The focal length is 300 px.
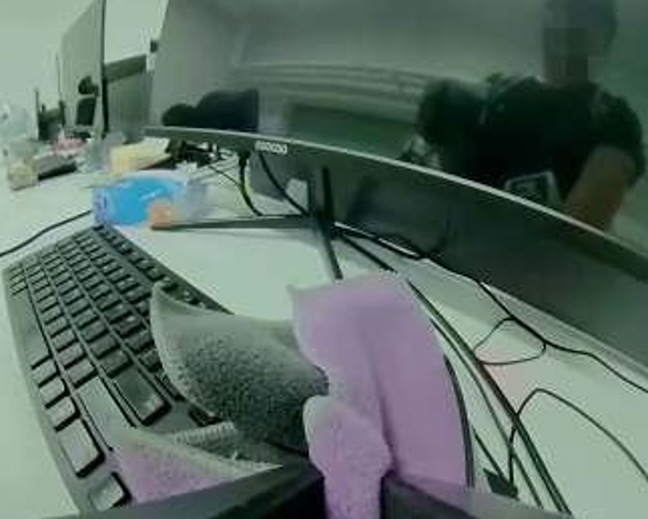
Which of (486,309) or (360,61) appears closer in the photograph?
(360,61)

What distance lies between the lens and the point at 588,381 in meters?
0.205

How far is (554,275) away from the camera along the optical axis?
10.93 inches

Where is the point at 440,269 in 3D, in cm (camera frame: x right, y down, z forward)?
(14.2, 0.9, 36.1)

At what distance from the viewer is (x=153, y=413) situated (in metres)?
0.138

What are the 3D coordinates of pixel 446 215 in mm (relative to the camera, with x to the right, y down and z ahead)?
(143, -56, 348)

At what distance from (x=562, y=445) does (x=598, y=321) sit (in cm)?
16.8

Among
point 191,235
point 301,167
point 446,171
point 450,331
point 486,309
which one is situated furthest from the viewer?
point 301,167

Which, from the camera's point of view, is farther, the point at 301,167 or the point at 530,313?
the point at 301,167

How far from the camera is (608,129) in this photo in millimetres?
143

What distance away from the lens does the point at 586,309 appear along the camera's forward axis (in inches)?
10.08

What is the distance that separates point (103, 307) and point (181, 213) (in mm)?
242

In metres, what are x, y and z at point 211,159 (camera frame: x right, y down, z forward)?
(-0.254, -0.231, 0.689)

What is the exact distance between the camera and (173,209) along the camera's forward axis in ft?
1.324

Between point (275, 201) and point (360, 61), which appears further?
point (275, 201)

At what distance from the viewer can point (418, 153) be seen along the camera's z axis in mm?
227

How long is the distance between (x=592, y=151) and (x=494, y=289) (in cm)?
20.9

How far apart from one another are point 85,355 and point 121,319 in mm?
35

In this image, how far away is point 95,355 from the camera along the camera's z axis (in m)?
0.164

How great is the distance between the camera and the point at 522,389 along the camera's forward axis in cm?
20.1

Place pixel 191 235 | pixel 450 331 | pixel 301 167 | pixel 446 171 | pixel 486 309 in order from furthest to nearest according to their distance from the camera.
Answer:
pixel 301 167 > pixel 191 235 > pixel 486 309 > pixel 450 331 > pixel 446 171

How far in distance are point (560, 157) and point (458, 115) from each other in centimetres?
7.6

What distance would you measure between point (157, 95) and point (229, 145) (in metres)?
0.232
